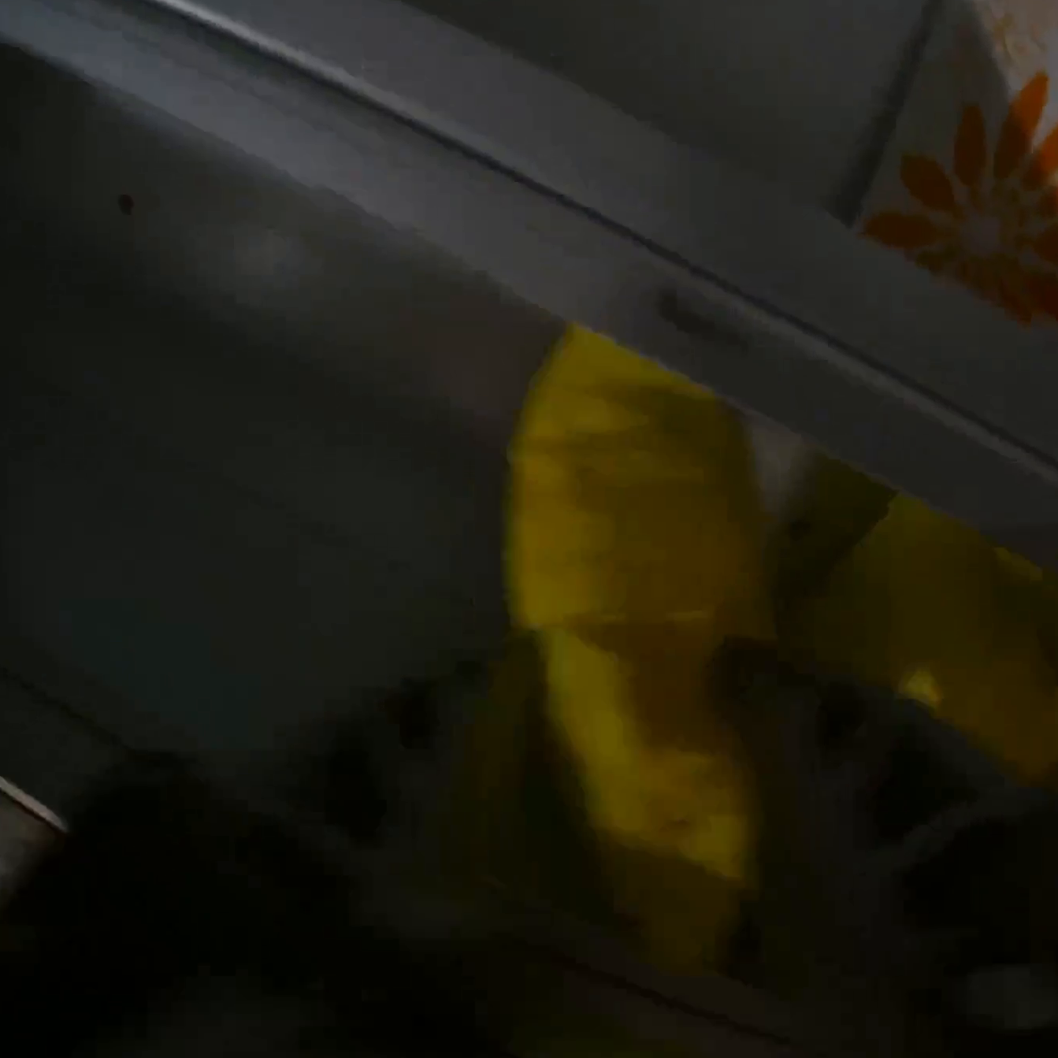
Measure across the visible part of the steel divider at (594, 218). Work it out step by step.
Physical size ≈ 2.5 cm
Edges: (548, 313), (641, 124)
Size in pixels = sqrt((641 - 548)^2 + (313 - 124)^2) = 211 px
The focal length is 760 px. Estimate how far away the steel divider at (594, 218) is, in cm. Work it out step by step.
Depth = focal length * physical size / size in pixels = 760 * 2.5 / 211 = 9.0 cm
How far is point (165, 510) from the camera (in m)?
0.197
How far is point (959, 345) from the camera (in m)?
0.090
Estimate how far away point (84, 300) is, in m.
0.185
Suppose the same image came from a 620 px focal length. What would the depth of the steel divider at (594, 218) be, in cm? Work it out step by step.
Depth = focal length * physical size / size in pixels = 620 * 2.5 / 211 = 7.3 cm
